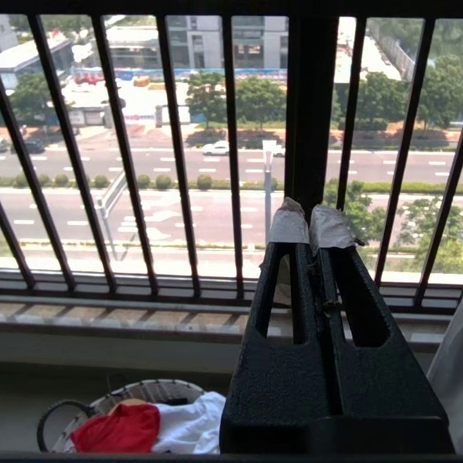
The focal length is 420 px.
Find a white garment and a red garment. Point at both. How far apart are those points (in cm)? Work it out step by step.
White garment: at (188, 428), depth ≈ 86.5 cm
Red garment: at (119, 433), depth ≈ 82.2 cm
Offset across the image ≈ 12.8 cm
Depth offset = 86.5 - 82.2 = 4.3 cm
Straight-line distance = sqrt(offset across the image^2 + depth offset^2) = sqrt(12.8^2 + 4.3^2) = 13.5 cm
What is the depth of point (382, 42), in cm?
79.7
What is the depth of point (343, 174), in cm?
95.9
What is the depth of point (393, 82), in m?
0.843
